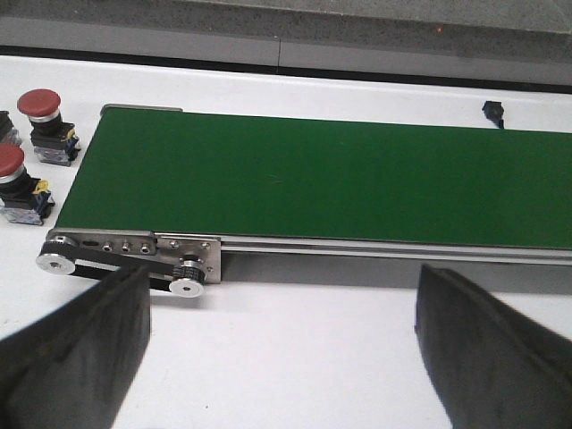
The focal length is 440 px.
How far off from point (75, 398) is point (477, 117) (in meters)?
0.60

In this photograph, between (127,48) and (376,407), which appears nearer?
(376,407)

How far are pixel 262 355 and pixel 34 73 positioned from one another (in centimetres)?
46.5

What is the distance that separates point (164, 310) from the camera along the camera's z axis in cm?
37.2

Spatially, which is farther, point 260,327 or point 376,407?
point 260,327

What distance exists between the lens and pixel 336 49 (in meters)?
0.58

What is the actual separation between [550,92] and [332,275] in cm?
46.3

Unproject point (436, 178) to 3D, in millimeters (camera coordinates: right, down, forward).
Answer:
(138, -15, 405)

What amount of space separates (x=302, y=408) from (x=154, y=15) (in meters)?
0.47

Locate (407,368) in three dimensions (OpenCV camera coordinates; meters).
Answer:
(0.098, 0.141, 0.358)

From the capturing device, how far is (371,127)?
444 millimetres

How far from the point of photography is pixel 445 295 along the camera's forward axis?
3.98 inches

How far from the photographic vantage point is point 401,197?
0.39 meters

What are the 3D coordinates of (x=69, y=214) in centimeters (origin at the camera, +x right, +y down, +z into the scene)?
(-17.0, 1.6, 34.4)

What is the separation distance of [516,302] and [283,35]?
406 millimetres

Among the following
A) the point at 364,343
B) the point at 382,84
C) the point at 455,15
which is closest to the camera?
the point at 364,343

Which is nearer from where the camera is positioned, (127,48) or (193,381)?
(193,381)

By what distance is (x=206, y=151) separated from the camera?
0.40m

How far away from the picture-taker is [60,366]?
0.07m

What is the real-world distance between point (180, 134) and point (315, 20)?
247mm

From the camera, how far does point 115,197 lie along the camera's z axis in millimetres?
360

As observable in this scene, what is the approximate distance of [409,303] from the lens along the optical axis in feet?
1.30

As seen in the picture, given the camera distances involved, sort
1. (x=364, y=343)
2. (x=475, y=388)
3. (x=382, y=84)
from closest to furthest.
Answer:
(x=475, y=388) < (x=364, y=343) < (x=382, y=84)
